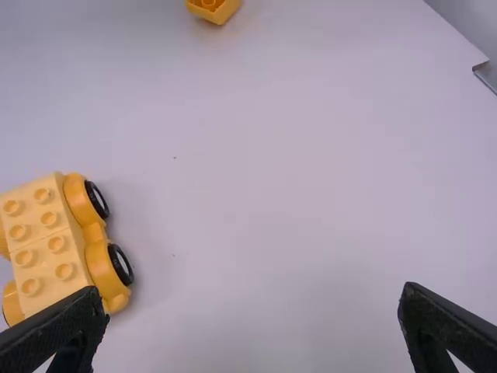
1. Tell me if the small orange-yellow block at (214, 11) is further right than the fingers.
no
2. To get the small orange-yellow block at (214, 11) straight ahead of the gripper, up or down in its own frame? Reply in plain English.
For pointing at the small orange-yellow block at (214, 11), the required vertical shift in gripper coordinates is up.
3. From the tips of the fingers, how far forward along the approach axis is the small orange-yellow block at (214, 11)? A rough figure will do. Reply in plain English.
The forward distance from the fingertips along the tool axis to the small orange-yellow block at (214, 11) is 26 cm.
